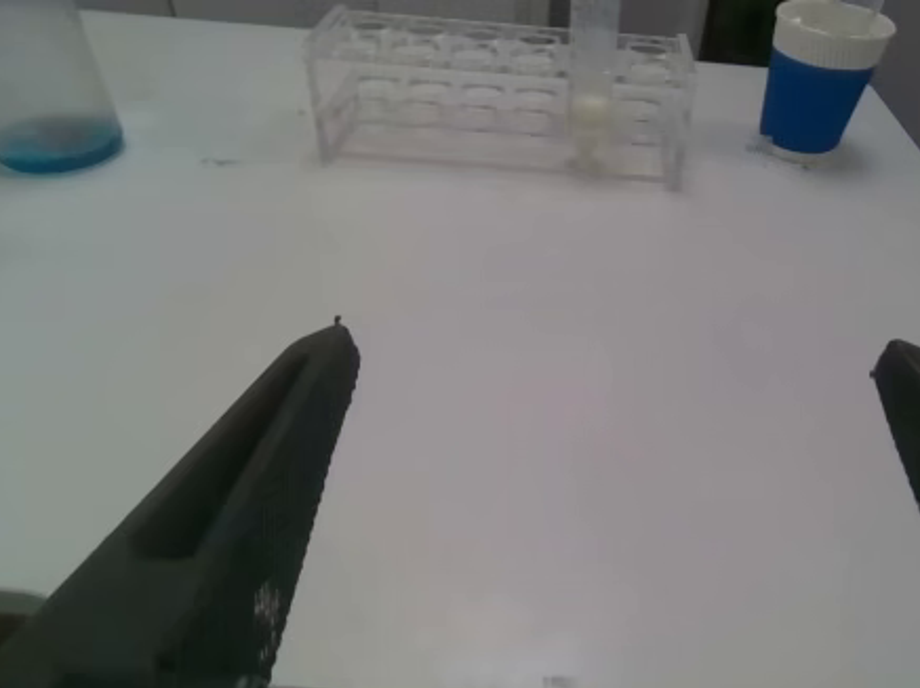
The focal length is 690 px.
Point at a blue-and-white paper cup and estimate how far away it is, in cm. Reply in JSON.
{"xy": [832, 34], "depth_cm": 42.7}
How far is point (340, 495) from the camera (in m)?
0.27
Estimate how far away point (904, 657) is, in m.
0.23
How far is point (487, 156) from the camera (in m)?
0.46
